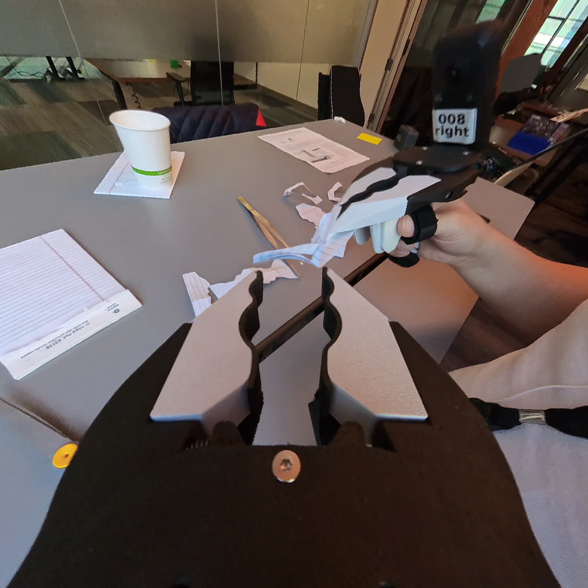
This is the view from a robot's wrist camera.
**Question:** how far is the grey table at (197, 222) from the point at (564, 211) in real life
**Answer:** 429.8 centimetres.

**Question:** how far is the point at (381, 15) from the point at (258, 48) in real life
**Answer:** 190.5 centimetres.

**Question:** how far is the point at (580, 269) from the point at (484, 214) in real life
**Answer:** 39.4 centimetres.

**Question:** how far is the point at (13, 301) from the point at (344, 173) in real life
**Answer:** 69.3 centimetres.

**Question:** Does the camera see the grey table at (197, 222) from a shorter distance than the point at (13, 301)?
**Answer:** No.

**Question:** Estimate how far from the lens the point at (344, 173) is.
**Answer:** 67.4 centimetres.

